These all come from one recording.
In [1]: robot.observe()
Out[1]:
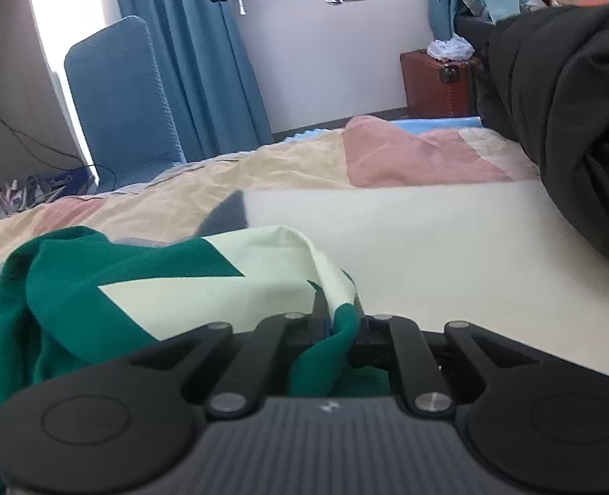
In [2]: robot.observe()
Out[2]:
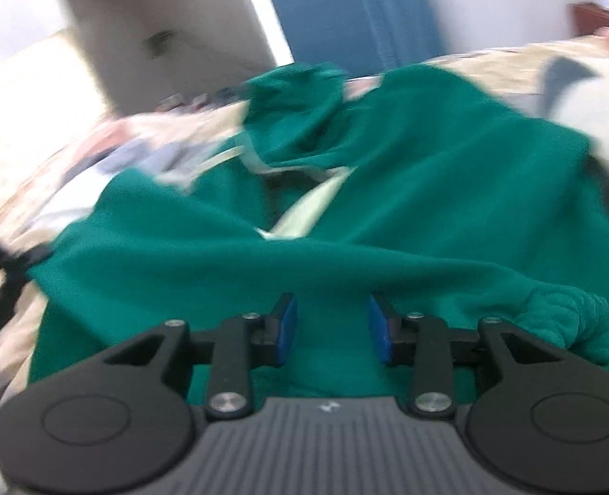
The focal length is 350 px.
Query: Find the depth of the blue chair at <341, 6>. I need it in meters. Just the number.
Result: 1.01
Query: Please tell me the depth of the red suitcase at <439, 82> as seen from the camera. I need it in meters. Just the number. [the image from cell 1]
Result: 1.53
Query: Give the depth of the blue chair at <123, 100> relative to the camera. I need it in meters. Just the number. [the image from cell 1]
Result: 1.00
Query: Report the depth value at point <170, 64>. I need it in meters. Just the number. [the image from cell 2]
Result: 1.28
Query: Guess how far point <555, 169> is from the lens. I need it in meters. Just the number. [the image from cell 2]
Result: 0.19
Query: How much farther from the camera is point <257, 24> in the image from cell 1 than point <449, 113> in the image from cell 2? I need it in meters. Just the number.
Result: 1.44
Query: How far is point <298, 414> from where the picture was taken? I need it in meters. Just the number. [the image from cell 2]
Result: 0.06
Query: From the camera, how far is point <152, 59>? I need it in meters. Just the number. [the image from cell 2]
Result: 1.21
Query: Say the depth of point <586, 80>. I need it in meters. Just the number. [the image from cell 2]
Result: 0.24
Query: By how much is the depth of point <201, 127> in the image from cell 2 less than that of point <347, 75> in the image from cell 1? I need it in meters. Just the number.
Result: 1.24
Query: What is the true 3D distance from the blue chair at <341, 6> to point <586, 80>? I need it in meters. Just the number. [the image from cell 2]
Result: 1.02
